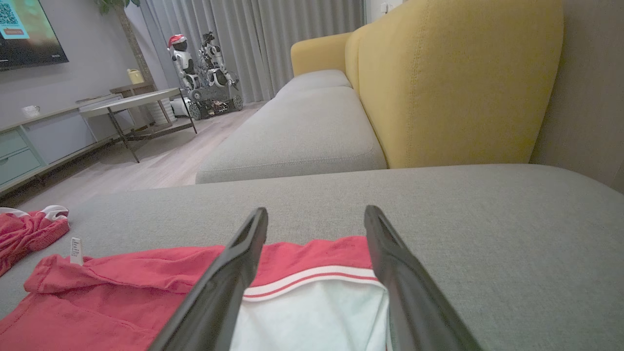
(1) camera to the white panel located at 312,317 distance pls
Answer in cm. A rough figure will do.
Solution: Roughly 20 cm.
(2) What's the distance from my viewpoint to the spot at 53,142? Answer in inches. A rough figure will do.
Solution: Roughly 72 in.
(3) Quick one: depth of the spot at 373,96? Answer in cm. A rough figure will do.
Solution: Roughly 86 cm.
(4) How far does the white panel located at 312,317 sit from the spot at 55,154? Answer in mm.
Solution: Roughly 2676 mm.
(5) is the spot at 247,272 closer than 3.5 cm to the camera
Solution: No.
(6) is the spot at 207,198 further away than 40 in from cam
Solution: No.
